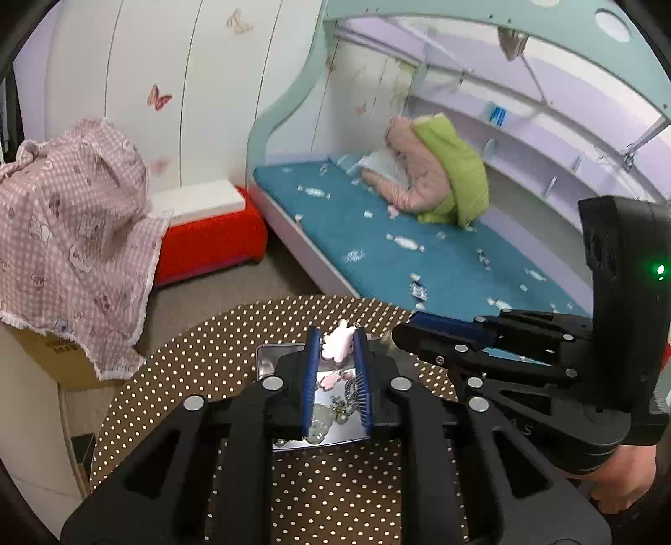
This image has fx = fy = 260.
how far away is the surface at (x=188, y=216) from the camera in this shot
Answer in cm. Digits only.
97.5
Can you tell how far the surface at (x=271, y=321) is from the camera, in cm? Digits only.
30.8
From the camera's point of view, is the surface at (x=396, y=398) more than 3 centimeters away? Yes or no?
Yes
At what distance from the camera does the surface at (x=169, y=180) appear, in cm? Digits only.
105.9
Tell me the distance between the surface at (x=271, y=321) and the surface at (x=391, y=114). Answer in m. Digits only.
1.836
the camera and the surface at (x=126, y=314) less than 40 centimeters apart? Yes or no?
No
